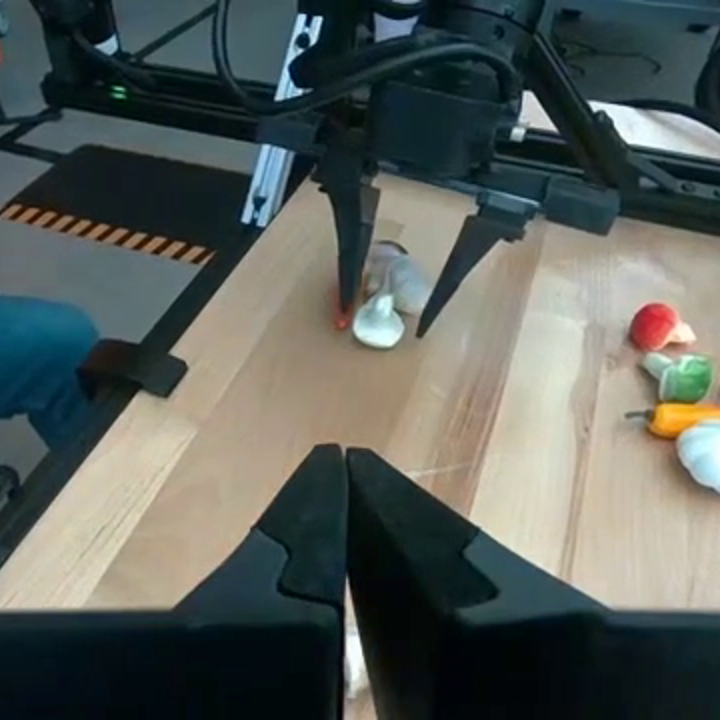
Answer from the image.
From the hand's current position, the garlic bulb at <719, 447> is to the right.
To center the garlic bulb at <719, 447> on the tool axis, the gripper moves 7.4 in to the right and 3.3 in down.
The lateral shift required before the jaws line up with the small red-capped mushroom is 7.6 in to the right.
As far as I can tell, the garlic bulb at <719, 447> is 11.6 in from the camera.
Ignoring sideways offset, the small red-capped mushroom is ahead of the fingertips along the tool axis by 9.7 in.
